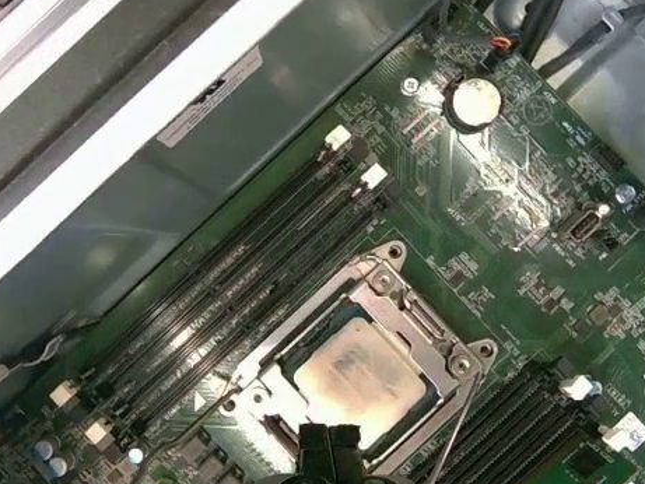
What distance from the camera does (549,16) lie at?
0.245 metres

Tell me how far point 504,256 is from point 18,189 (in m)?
0.196

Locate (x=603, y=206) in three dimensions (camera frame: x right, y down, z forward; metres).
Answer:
(0.112, -0.014, 0.225)

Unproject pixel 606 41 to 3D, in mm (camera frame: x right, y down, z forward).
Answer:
(128, -91, 253)

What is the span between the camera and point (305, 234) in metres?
0.229

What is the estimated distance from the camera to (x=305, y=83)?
0.588 ft

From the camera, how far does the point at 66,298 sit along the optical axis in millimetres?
173

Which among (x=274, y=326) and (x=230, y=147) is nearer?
(x=230, y=147)

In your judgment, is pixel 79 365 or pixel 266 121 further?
pixel 79 365

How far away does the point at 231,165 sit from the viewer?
0.635 feet

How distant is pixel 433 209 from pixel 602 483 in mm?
119

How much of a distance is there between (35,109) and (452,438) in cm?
20.5

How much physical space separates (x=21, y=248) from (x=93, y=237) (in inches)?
2.44

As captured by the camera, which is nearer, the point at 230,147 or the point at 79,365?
the point at 230,147

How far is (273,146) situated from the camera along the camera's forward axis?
0.225m

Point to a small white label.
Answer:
(209, 97)

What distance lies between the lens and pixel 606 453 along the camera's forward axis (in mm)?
215

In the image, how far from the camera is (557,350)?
236 millimetres
